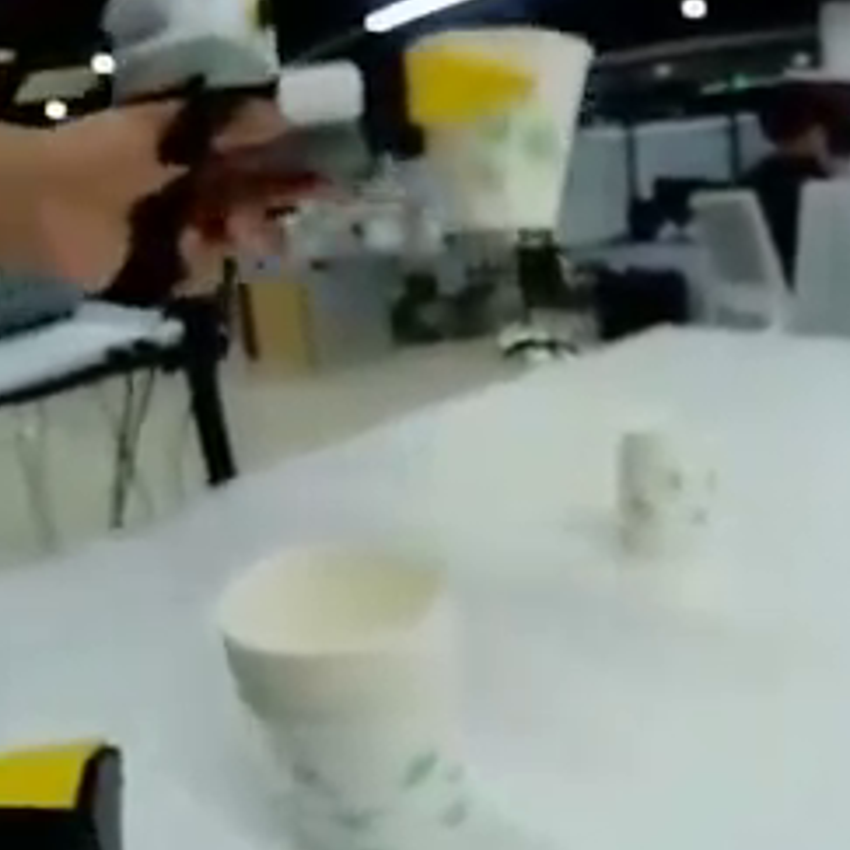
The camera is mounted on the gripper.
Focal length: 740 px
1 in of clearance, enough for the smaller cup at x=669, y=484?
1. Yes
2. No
2

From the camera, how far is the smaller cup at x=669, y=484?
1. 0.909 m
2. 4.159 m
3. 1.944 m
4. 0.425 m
4

